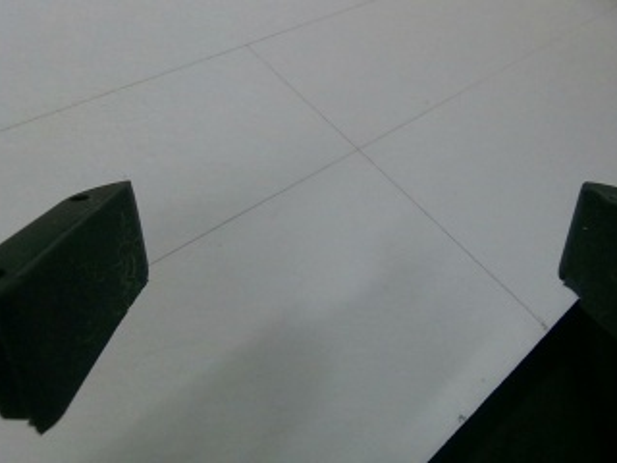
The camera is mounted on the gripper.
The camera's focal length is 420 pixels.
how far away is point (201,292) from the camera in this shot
I'd estimate 15.1 centimeters.
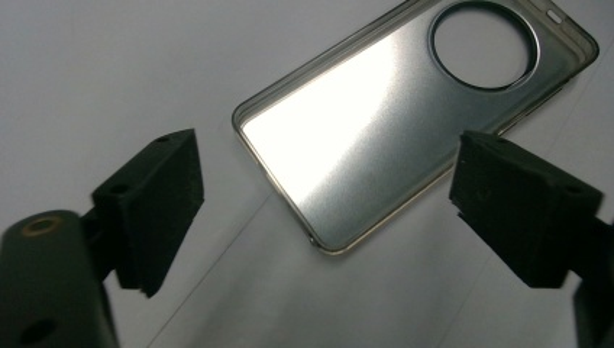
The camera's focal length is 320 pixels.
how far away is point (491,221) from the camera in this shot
I'd estimate 8.4 centimeters.
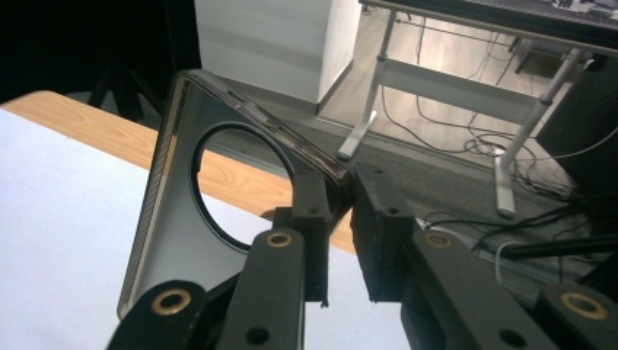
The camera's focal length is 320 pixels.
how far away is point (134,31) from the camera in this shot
I'd estimate 131.2 centimeters.
